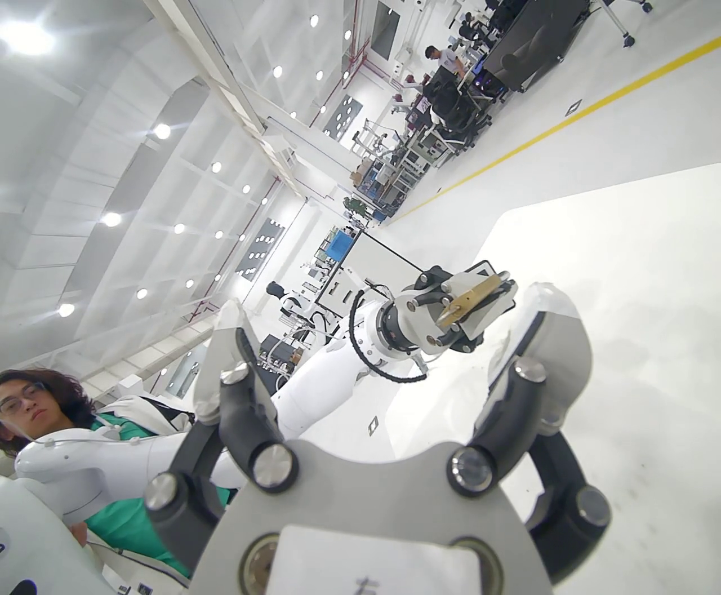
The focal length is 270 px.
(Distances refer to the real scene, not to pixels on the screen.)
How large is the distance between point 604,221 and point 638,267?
0.107 m

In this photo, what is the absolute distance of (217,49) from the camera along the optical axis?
3.929 m

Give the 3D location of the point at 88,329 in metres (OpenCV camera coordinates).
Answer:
(-5.452, 0.884, 4.875)

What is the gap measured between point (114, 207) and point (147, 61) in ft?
7.649

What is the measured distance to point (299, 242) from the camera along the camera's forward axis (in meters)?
7.127

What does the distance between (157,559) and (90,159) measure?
5.225 m

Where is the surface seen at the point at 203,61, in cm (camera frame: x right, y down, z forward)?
(-263.3, -359.5, 405.5)

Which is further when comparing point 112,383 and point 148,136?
point 112,383

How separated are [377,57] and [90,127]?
21.330ft

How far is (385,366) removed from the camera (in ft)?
1.259

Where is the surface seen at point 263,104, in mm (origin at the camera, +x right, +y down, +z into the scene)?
(-2218, -3891, 5664)

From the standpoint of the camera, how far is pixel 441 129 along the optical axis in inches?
197.36

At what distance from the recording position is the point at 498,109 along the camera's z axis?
14.997 ft

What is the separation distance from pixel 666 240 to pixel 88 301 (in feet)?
22.904

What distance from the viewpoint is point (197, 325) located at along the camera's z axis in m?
7.265

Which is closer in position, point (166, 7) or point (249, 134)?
point (166, 7)

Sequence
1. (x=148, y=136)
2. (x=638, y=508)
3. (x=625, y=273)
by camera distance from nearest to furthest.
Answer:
1. (x=638, y=508)
2. (x=625, y=273)
3. (x=148, y=136)

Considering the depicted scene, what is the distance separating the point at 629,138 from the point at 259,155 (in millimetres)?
7236

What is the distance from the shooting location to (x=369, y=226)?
23.620 feet

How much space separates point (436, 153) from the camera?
18.734ft

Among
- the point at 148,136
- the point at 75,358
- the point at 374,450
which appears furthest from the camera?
the point at 75,358

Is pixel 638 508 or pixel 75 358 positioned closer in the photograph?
pixel 638 508

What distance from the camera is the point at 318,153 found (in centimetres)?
641.3
